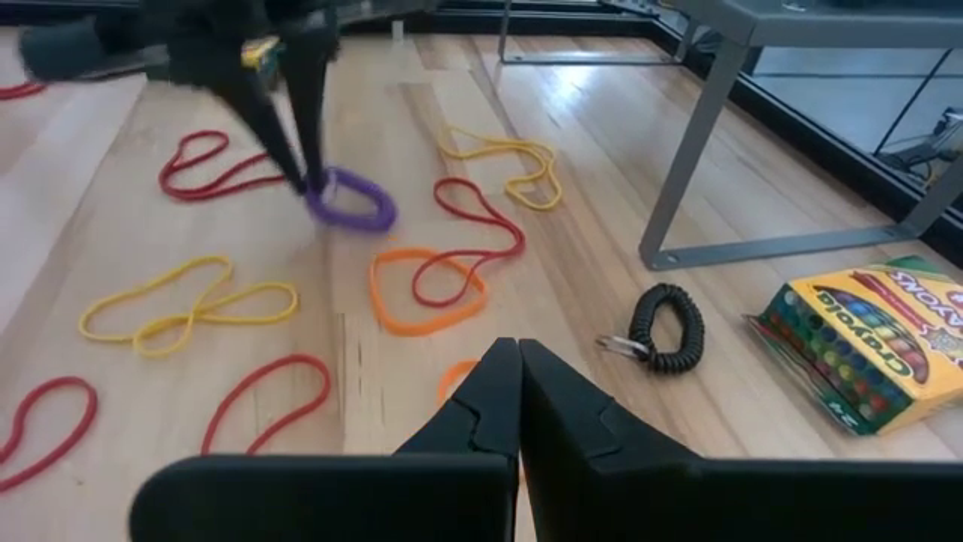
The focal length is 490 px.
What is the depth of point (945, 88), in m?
3.10
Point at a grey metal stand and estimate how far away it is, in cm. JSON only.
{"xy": [694, 256], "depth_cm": 29.2}
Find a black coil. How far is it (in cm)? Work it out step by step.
Position in the image: (677, 362)
Endpoints: (631, 324), (702, 333)
Span in the image = sqrt((702 - 631)^2 + (333 - 324)^2) = 72 px
Physical span ≈ 3.5 cm
Distance from the camera = focal length * physical span / span in the image = 490 * 3.5 / 72 = 23.8 cm
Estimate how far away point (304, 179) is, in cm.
26.6
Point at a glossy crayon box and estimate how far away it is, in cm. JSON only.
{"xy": [861, 325], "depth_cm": 22.4}
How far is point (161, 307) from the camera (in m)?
0.23
